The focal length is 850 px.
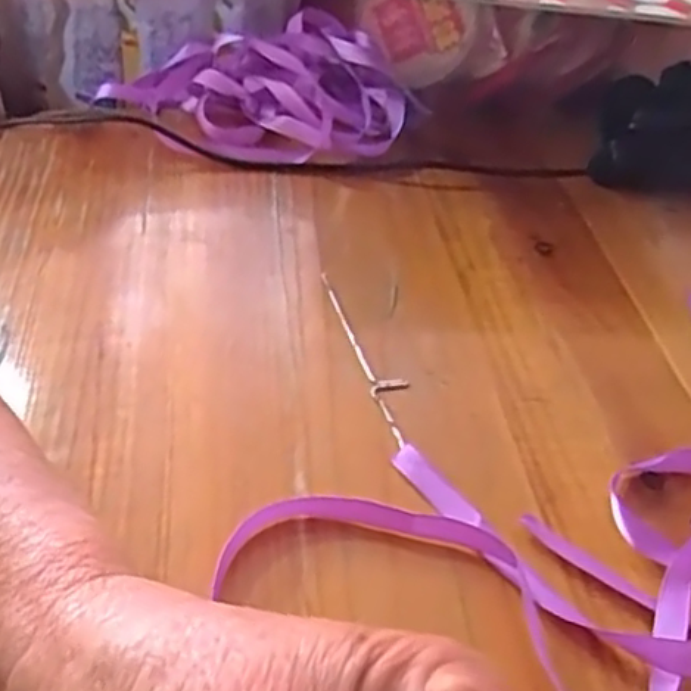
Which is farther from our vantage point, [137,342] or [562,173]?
[562,173]

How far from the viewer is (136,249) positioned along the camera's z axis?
15.57 inches

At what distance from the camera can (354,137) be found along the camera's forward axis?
465 millimetres

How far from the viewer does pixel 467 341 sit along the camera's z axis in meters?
0.365

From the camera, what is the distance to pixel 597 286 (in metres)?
0.398

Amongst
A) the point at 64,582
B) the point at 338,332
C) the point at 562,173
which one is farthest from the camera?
the point at 562,173

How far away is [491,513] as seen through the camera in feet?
0.957

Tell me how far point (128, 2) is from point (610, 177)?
30.0 cm

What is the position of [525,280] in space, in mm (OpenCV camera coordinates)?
(85, -31, 402)

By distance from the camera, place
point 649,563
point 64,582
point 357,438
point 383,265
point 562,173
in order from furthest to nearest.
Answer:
point 562,173
point 383,265
point 357,438
point 649,563
point 64,582

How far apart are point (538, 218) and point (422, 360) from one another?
0.434 feet

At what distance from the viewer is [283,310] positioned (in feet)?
1.228

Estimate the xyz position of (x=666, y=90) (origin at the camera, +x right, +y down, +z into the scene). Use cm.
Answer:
(19.3, -15.3, 51.3)

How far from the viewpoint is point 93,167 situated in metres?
0.456

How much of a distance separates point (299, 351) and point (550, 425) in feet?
0.344

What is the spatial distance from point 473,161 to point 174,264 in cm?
18.3

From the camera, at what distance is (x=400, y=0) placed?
534 mm

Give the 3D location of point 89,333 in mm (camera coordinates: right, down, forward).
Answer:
(-103, -5, 348)

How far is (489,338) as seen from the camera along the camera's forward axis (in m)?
0.369

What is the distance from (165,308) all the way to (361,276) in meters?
0.091

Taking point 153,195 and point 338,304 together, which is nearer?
point 338,304

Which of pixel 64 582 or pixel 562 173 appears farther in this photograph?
pixel 562 173

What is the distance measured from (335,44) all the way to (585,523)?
1.080ft
